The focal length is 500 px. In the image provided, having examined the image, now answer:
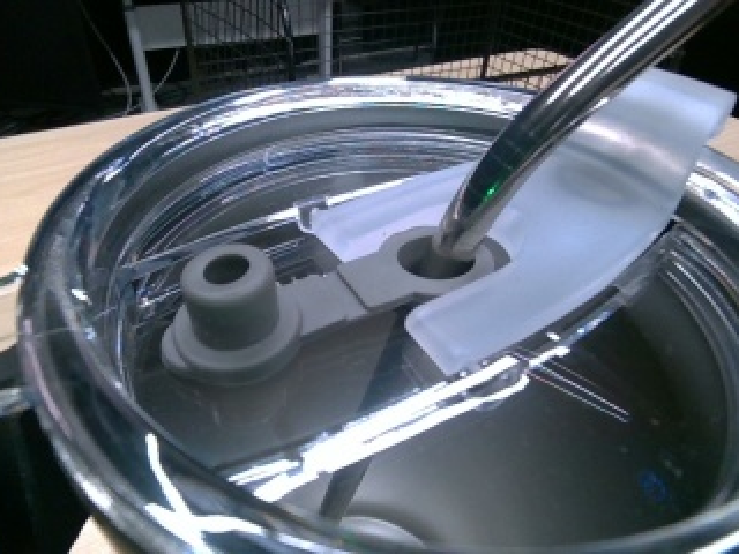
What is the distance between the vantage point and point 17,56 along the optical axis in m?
1.52

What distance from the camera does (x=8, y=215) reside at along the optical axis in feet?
1.12

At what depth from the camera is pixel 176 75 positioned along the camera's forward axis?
80.93 inches

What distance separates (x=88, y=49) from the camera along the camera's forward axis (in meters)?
1.54

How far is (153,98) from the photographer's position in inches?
79.06

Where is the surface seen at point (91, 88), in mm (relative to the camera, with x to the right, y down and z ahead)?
(-916, -620, 1604)

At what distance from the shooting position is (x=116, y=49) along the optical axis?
183.6cm

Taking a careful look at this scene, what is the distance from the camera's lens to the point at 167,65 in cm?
197.4

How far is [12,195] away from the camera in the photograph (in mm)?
363

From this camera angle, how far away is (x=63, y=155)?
412mm
